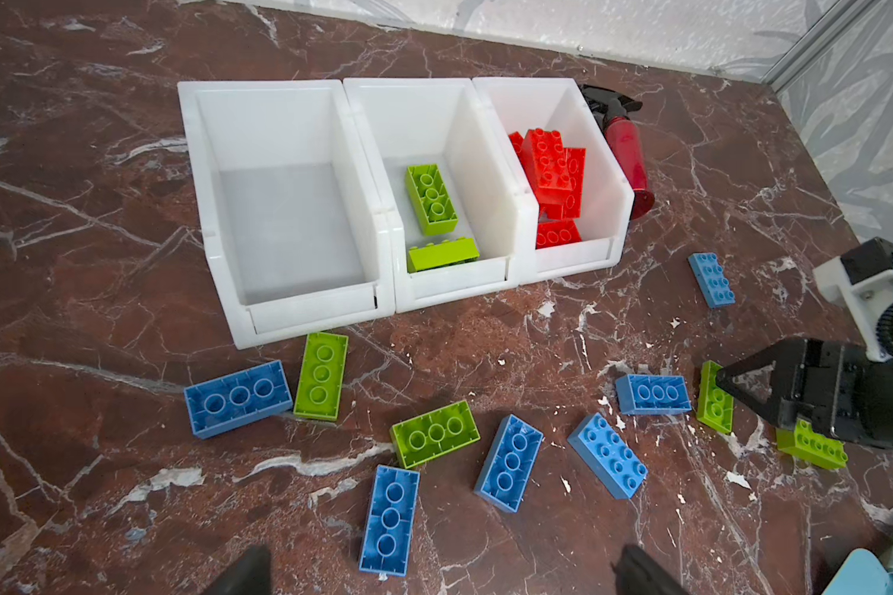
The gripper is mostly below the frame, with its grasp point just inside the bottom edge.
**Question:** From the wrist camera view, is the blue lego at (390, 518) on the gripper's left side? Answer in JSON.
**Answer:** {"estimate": true}

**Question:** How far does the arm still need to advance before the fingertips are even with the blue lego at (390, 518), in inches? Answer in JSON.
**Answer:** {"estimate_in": 5.6}

